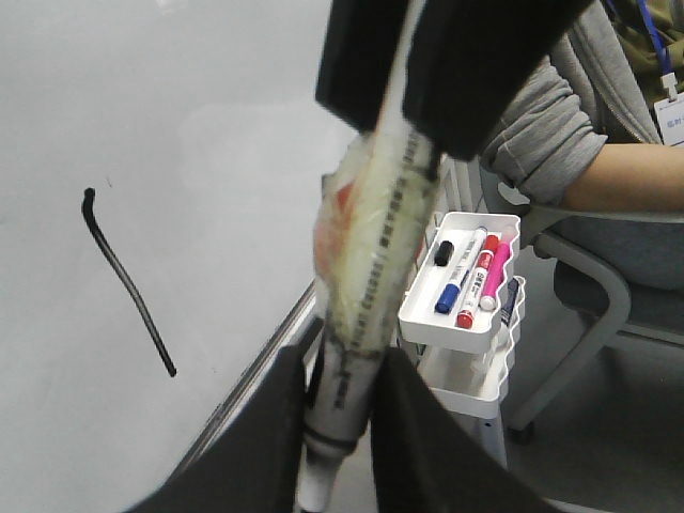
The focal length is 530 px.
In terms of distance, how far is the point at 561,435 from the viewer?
1.136m

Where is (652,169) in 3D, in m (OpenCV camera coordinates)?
(0.373, -0.079, 0.641)

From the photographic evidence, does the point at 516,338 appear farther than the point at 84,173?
Yes

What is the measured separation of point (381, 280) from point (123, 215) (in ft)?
0.463

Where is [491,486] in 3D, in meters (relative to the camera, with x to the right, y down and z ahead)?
(0.019, 0.031, 0.066)

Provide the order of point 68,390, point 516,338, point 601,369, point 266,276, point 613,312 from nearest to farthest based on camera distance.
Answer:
point 68,390, point 266,276, point 516,338, point 613,312, point 601,369

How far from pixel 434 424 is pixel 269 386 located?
1.15 inches

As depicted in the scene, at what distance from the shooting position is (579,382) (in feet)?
4.075

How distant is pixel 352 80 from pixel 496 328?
411mm

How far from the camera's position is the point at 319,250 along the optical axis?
0.377 ft

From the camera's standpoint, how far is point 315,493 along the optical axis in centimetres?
11.2

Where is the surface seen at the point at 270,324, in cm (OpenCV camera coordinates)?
(-4.0, 5.0, 29.6)

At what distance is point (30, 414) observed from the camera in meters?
0.175

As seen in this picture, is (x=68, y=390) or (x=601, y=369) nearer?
(x=68, y=390)

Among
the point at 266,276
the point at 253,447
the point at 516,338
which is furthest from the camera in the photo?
the point at 516,338

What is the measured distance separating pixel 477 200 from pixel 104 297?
1.978ft

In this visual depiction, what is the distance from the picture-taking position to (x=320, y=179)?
13.53 inches

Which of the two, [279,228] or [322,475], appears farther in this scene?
[279,228]

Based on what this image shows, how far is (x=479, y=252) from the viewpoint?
56.8 centimetres

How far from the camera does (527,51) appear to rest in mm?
98

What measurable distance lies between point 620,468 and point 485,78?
118.5cm

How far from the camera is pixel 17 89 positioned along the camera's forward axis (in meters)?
0.171

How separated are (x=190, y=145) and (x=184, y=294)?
67mm
